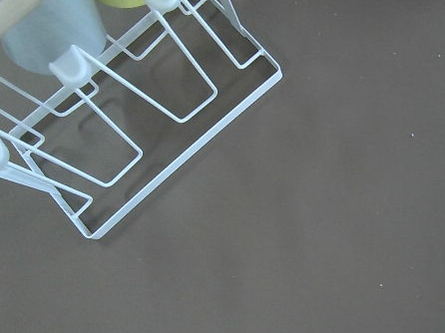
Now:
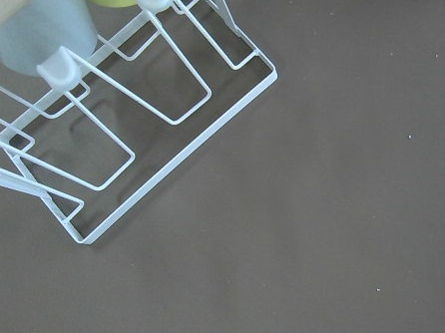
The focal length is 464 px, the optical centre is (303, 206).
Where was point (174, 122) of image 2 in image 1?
[180, 120]
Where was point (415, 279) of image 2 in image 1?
[417, 275]
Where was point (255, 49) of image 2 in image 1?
[261, 49]
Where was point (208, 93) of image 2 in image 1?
[214, 91]
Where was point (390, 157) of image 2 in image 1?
[393, 154]
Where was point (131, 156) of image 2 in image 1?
[138, 153]
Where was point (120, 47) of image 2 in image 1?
[128, 47]
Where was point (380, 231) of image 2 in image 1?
[382, 228]
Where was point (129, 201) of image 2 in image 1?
[136, 198]
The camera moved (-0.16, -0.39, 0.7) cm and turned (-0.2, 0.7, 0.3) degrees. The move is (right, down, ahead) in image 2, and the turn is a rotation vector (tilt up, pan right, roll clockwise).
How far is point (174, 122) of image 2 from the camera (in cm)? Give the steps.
Match in image 1: (180, 120)
Lens distortion: small
With the camera's turn undone = (180, 120) rotated by (0.2, -0.7, -0.3) degrees = (173, 119)
Shift in y = 119 − 122 = -3 px, too small to triangulate
Depth ≈ 40.7 cm
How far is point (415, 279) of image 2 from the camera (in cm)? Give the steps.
Match in image 1: (417, 275)
Lens distortion: small
With the camera's turn undone = (417, 275) rotated by (0.2, -0.7, -0.3) degrees = (411, 273)
Shift in y = 273 − 279 = -6 px, too small to triangulate
Depth ≈ 37.8 cm
